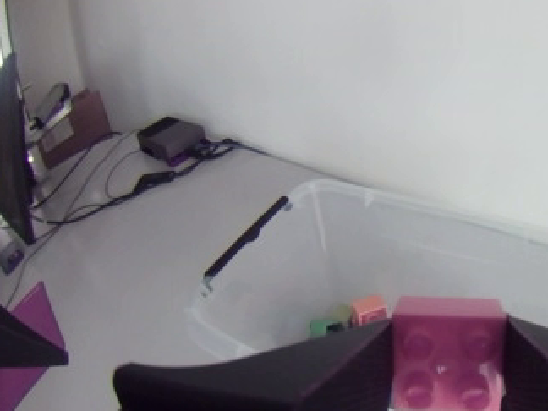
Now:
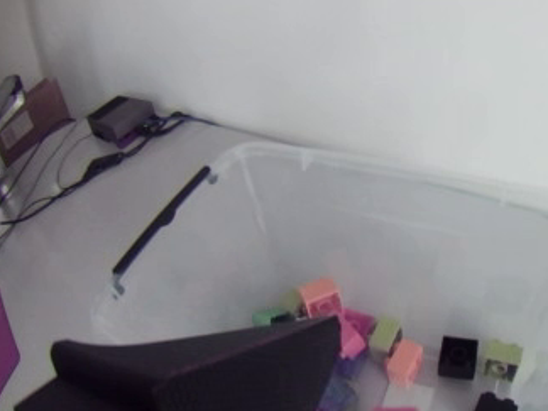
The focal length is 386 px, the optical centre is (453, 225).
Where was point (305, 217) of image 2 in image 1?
[362, 243]
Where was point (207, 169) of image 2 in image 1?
[285, 199]
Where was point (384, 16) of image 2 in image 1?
[429, 71]
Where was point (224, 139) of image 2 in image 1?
[277, 168]
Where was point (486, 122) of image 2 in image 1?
[514, 169]
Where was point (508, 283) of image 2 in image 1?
[526, 305]
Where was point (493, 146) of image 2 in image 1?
[520, 189]
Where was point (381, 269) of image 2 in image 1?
[423, 290]
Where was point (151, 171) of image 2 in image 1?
[203, 191]
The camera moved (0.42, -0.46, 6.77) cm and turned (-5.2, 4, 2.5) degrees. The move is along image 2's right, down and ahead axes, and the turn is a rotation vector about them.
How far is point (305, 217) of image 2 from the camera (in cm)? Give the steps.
Match in image 1: (362, 243)
Lens distortion: too large to triangulate
Depth by eye ≈ 28.4 cm
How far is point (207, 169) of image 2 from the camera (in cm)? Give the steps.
Match in image 1: (285, 199)
Lens distortion: too large to triangulate
Depth by eye ≈ 23.5 cm
